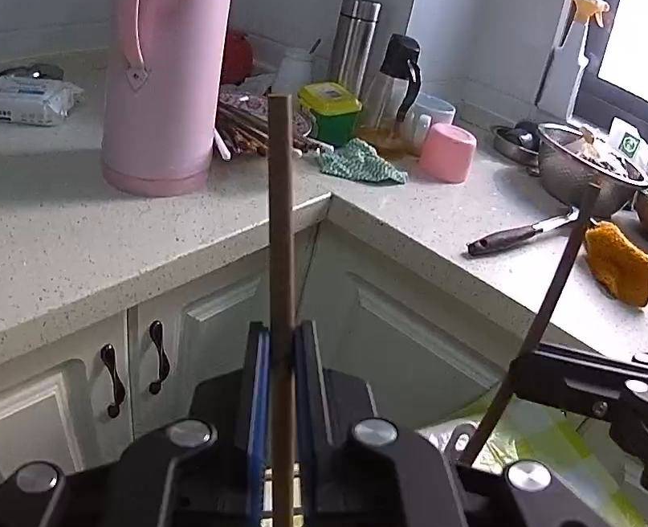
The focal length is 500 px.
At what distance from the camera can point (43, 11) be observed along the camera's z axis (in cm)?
71.0

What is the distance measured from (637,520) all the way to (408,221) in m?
0.462

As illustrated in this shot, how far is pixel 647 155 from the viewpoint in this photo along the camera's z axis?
0.813m

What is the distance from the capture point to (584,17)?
0.831m

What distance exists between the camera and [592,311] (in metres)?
0.532

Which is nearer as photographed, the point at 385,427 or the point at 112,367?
the point at 385,427

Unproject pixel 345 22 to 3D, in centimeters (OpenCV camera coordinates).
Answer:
(3.9, -37.5, 71.3)

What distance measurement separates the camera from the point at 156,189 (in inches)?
20.58

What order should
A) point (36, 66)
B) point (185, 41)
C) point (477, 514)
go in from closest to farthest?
point (477, 514)
point (185, 41)
point (36, 66)

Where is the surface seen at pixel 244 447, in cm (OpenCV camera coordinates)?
(-1.3, 3.2, 8.2)

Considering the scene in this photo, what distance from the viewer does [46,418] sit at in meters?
0.458

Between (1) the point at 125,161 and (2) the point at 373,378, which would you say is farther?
(2) the point at 373,378

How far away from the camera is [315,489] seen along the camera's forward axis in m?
0.075

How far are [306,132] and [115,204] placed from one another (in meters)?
0.290

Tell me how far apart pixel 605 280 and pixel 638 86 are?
67.5cm

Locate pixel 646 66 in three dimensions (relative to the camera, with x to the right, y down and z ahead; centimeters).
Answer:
(76.7, -43.1, 90.9)

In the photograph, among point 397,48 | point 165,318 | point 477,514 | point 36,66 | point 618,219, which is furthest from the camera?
point 618,219

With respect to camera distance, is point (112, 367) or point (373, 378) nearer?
point (112, 367)

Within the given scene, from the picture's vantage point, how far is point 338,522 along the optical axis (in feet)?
0.237

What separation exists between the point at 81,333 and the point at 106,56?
0.659m

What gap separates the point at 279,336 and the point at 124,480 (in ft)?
0.185

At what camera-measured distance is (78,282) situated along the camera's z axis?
1.285 ft

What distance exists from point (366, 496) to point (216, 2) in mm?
487
